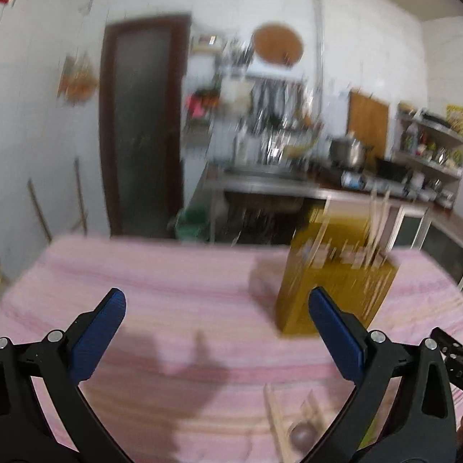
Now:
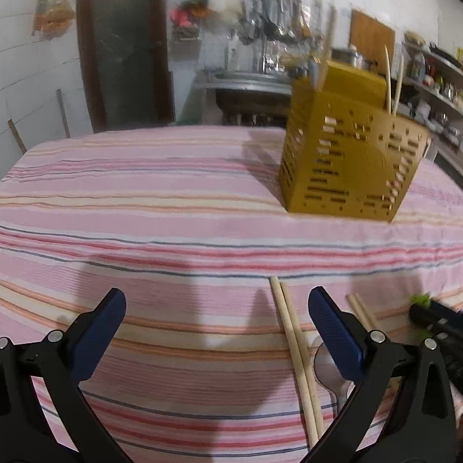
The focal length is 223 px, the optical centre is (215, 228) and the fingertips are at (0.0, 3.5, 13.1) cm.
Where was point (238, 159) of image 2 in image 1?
[244, 288]
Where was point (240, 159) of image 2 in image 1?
[246, 288]
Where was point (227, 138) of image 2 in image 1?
[235, 264]
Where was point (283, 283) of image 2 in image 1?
[274, 388]
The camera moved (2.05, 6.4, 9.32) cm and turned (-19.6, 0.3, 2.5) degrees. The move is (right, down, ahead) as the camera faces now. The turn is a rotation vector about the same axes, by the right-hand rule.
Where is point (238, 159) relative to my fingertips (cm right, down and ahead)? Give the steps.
Match in image 1: (244, 288)
Lens distortion: too large to triangulate
Depth by eye ~ 28.8 cm
Right of the camera ~ 3.1 cm
Down from the camera ~ -9.2 cm
Offset = (right, down, depth) - fingertips = (3.1, -9.2, 28.8) - (0.0, 3.5, 13.1) = (3.1, -12.7, 15.7) cm
Would the fingertips close on that exact spot? no
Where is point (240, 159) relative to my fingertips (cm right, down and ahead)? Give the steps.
Match in image 1: (246, 288)
Lens distortion: too large to triangulate
Depth by eye ~ 28.8 cm
Right of the camera ~ 3.4 cm
Down from the camera ~ -9.2 cm
Offset = (right, down, depth) - fingertips = (3.4, -9.2, 28.8) - (0.0, 3.5, 13.1) = (3.4, -12.7, 15.7) cm
Would the fingertips close on that exact spot? no
